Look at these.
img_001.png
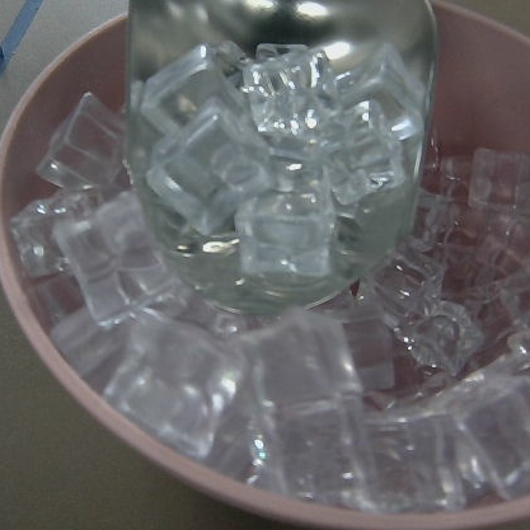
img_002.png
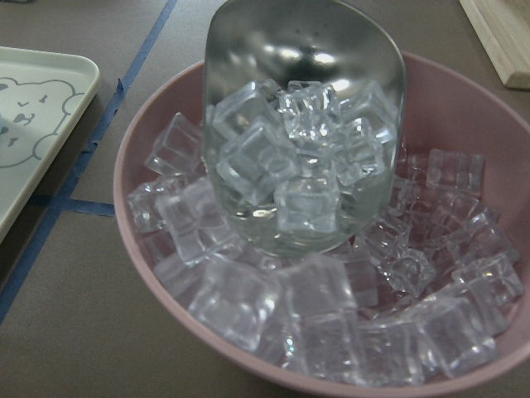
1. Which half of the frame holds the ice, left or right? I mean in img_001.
Left.
